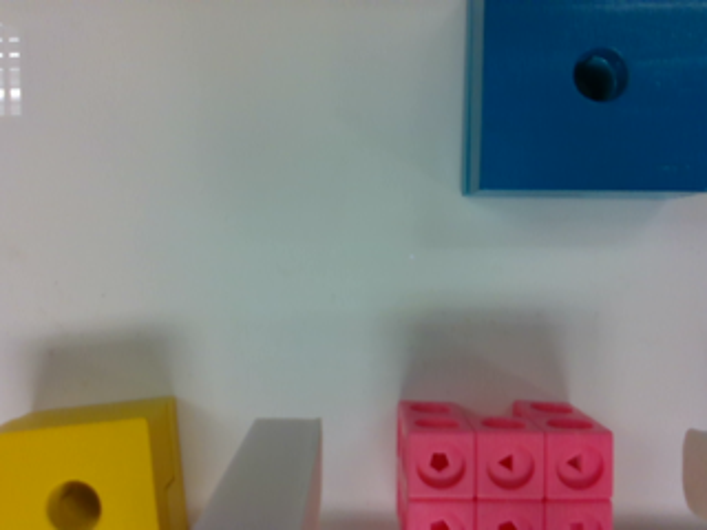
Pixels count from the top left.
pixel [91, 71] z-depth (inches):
9
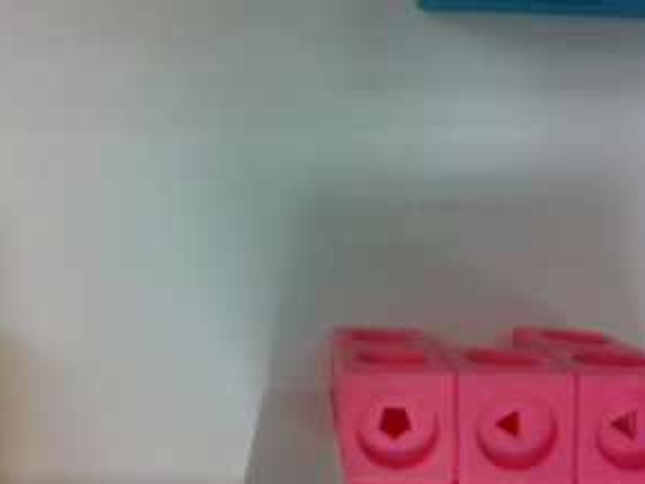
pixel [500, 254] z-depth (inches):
6
